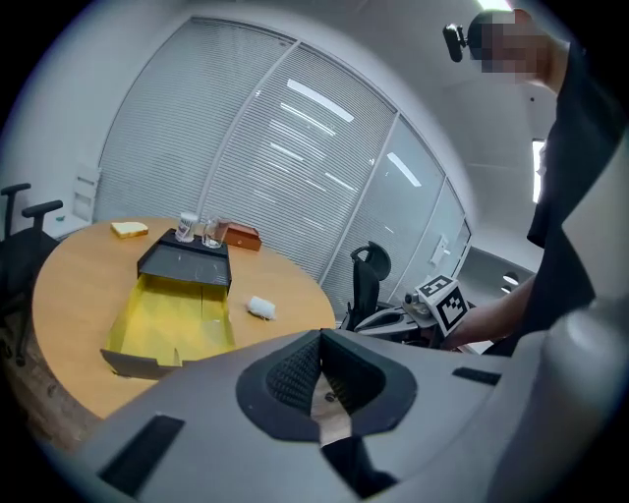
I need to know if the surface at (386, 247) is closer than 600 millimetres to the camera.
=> no
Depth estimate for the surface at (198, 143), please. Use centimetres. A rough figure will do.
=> Roughly 69 centimetres from the viewpoint.
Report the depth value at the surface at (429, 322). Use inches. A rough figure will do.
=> It's 7 inches away.
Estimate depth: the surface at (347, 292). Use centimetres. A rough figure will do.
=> Maybe 149 centimetres.
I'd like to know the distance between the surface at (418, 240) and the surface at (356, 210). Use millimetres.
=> About 1006 millimetres.
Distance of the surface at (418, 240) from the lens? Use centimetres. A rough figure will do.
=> The camera is 160 centimetres from the surface at (418, 240).
